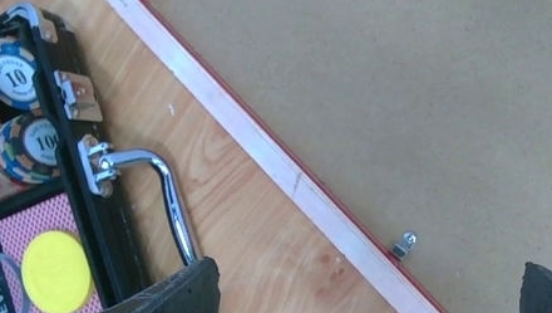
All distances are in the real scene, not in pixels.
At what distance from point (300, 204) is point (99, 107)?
13.8 centimetres

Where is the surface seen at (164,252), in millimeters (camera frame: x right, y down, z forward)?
(-65, 58, 340)

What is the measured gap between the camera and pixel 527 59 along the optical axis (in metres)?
0.259

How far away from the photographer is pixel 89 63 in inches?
14.52

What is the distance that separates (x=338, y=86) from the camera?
29.9 cm

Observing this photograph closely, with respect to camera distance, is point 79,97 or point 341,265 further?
point 79,97

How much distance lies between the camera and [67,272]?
334 mm

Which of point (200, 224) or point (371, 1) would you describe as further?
point (200, 224)

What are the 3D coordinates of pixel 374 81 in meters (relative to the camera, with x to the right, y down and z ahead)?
(0.053, -0.040, 0.291)

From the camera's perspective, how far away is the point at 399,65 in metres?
0.286

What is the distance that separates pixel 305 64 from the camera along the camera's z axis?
1.007 ft

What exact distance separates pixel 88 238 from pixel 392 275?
165 millimetres

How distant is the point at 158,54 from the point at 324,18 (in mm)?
98

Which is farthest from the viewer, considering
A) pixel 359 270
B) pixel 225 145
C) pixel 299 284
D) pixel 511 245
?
pixel 225 145

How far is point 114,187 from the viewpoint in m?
0.336

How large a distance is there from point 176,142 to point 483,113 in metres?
0.180

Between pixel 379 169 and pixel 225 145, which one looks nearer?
pixel 379 169

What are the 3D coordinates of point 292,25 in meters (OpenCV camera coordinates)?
(0.011, -0.071, 0.310)

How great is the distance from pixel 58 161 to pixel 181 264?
8.8cm

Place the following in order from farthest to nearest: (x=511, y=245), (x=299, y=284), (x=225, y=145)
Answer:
(x=225, y=145), (x=299, y=284), (x=511, y=245)

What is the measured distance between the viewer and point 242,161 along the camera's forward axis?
322 millimetres

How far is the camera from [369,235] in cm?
28.6

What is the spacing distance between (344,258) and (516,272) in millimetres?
92
